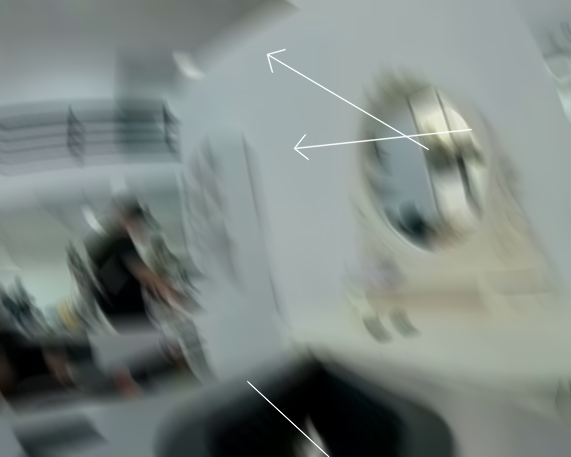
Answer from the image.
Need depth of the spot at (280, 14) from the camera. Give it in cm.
~128.8 centimetres
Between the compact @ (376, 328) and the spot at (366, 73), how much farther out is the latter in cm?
~26.4 centimetres
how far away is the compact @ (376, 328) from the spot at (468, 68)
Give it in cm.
~86.2 centimetres
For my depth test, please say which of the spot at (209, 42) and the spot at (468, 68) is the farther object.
the spot at (209, 42)
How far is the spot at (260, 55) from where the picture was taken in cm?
~150.7 centimetres
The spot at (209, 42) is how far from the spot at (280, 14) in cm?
~338.5 centimetres
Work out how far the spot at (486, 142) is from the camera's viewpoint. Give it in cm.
~56.6 centimetres
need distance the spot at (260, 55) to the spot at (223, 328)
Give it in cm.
~182.8 centimetres
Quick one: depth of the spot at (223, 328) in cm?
~147.5 centimetres
